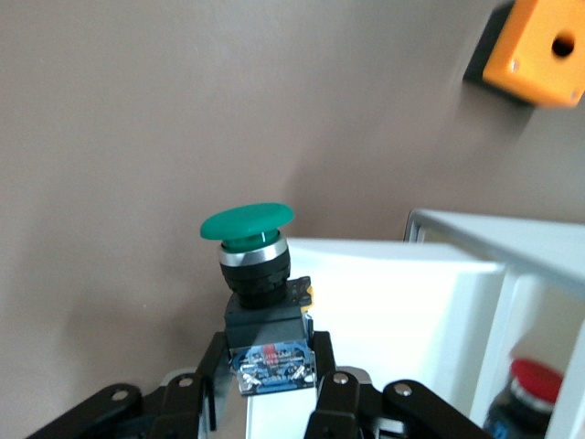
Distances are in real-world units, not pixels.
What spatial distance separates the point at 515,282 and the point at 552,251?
0.043 metres

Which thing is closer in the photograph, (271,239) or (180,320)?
(271,239)

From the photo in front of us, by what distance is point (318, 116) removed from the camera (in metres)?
0.338

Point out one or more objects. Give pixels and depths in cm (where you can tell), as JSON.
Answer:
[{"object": "button", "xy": [249, 224], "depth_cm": 13.4}, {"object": "red cap", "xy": [535, 379]}]

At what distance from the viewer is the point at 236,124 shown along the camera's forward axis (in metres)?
0.330

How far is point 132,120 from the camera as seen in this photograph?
31.6 centimetres

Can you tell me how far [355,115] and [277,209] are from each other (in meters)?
0.229

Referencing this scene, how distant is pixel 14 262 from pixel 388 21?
418mm

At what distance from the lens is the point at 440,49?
13.22 inches

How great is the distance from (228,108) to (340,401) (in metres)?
0.281

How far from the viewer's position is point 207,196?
1.125 ft

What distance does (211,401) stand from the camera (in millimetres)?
123

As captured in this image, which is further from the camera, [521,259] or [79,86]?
[79,86]

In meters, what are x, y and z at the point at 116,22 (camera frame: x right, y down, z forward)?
(-0.150, -0.167, 0.295)

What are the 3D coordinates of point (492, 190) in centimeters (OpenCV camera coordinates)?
(21.4, -3.3, 38.2)

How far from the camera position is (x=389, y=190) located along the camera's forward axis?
36.6 cm

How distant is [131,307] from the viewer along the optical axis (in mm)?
361

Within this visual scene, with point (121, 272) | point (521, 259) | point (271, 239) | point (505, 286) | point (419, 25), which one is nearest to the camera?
point (271, 239)
